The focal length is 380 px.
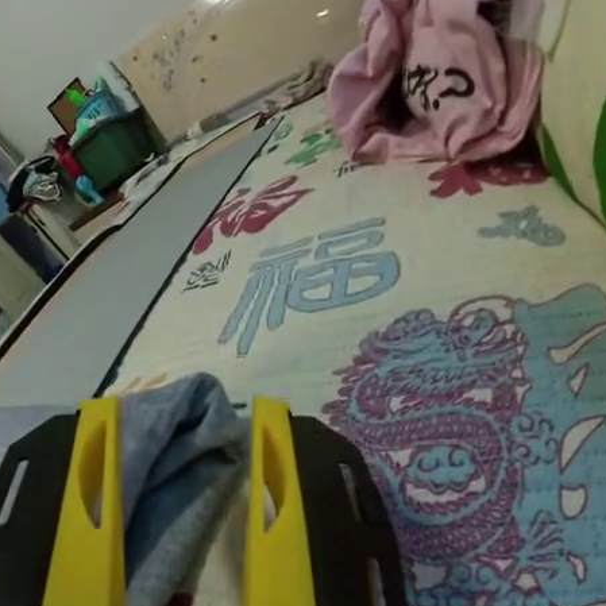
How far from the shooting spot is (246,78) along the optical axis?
2609mm

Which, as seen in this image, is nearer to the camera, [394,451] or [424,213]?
[394,451]

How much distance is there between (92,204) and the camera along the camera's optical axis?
2.874 m

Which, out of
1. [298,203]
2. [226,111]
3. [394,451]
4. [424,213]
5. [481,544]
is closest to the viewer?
[481,544]

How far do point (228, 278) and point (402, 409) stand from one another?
360 millimetres

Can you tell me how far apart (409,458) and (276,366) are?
0.162 m

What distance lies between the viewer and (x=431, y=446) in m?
0.242

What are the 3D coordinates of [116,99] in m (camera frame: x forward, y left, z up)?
(2.755, 1.356, 1.772)

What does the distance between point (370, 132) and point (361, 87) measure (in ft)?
0.277

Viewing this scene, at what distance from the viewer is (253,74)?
2.585m

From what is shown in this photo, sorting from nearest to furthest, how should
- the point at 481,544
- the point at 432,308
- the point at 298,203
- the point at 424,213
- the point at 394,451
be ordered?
the point at 481,544 → the point at 394,451 → the point at 432,308 → the point at 424,213 → the point at 298,203

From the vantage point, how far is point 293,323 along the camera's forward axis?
409 millimetres

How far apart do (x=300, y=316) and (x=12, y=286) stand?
4066 millimetres

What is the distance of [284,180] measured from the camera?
848 millimetres

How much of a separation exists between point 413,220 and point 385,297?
15.1 centimetres

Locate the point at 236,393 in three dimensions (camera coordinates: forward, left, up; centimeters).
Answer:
(35.1, 6.1, -8.5)

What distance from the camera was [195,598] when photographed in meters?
0.197

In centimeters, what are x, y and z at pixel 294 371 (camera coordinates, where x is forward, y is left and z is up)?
(34.7, 0.6, -6.1)

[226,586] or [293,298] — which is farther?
[293,298]

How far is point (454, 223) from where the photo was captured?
0.450 m

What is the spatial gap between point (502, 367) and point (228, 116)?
9.538 ft

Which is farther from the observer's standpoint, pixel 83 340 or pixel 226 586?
pixel 83 340

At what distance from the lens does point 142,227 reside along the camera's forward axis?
1189 millimetres
